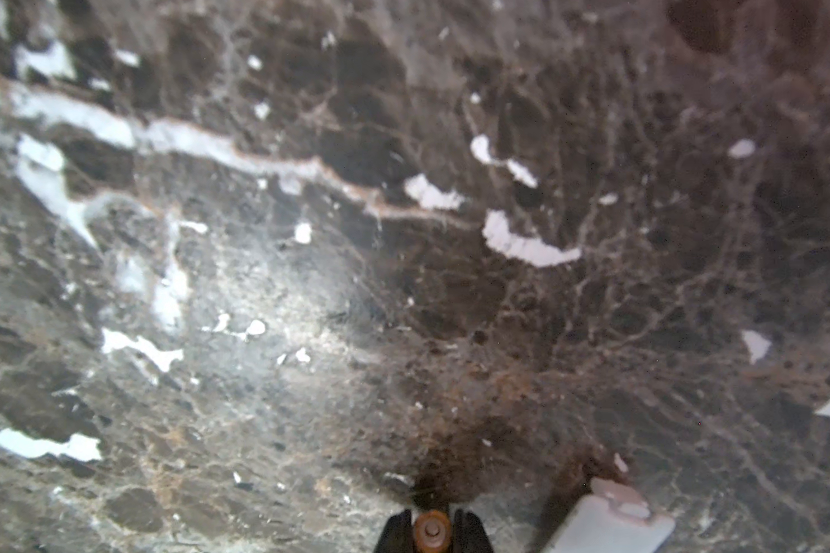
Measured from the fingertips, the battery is 7 mm away.
